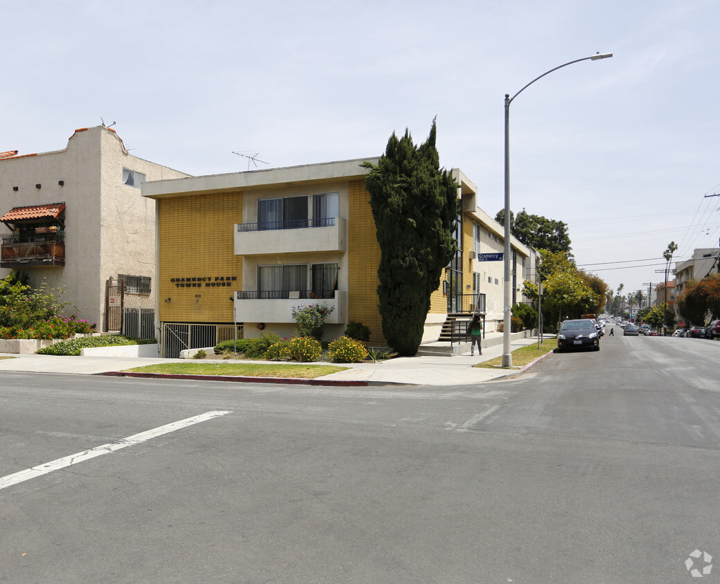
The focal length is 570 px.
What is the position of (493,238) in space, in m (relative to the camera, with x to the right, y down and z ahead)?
(8.68, -3.50, 37.03)

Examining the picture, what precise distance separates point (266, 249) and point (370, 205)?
4.95 meters

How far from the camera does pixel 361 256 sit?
2311 centimetres

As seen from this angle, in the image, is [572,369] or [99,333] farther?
[99,333]

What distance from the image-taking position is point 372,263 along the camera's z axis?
22906mm

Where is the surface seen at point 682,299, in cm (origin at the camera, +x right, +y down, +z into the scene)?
(3935, 89, 6919)

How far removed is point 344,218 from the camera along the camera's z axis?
2345 cm

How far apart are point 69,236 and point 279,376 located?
18.8 meters

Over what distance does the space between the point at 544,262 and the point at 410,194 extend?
3537cm

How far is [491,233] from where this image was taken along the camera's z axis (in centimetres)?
3650

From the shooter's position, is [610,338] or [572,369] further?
[610,338]

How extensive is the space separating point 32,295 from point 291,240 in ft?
44.2

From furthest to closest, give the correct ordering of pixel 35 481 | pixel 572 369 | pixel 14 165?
1. pixel 14 165
2. pixel 572 369
3. pixel 35 481

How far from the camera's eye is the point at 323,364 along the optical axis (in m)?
18.4

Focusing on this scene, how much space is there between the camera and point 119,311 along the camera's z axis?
2862cm

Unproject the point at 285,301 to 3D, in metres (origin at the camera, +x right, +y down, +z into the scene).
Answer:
(-3.10, 0.39, 23.55)

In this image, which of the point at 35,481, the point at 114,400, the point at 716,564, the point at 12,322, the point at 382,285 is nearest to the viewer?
the point at 716,564

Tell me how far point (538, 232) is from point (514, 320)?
37172mm

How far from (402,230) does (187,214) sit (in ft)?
37.3

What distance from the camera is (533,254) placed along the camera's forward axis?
56.8 meters

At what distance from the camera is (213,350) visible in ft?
76.0

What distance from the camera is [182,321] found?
2639 centimetres

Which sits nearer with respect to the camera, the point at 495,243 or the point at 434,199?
the point at 434,199
